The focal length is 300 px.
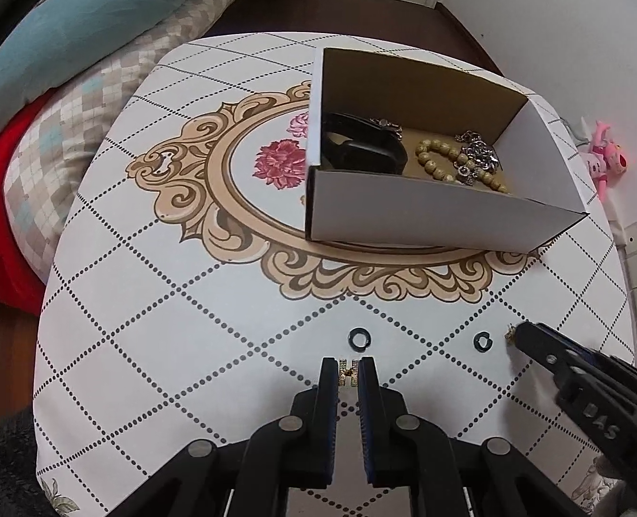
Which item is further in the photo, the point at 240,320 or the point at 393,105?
the point at 393,105

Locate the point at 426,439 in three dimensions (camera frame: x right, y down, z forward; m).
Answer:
(0.029, 0.049, 0.065)

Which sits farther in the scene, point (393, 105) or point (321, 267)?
point (393, 105)

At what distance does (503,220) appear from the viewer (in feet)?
0.49

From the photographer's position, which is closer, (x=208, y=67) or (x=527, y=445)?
(x=527, y=445)

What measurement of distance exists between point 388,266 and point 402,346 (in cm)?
5.1

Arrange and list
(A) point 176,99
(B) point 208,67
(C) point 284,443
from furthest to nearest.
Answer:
(B) point 208,67, (A) point 176,99, (C) point 284,443

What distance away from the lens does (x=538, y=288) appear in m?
0.18

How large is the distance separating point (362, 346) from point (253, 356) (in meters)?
0.06

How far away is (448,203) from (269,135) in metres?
0.15

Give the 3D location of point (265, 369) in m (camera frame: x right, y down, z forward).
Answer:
(-0.030, 0.061, 0.154)

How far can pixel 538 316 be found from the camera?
0.17m

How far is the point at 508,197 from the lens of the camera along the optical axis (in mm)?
126

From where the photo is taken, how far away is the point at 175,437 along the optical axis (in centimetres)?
13.4

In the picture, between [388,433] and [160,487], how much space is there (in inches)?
2.56

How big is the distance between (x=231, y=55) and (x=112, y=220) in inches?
8.87

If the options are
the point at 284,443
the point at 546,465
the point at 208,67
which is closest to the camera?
the point at 284,443

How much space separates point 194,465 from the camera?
56mm

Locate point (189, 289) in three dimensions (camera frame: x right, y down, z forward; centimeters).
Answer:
(-8.0, 1.7, 16.9)

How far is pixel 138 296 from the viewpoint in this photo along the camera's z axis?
0.539 feet

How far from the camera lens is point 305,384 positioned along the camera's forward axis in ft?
0.50

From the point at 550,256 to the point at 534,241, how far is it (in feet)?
0.16

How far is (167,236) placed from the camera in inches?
7.12
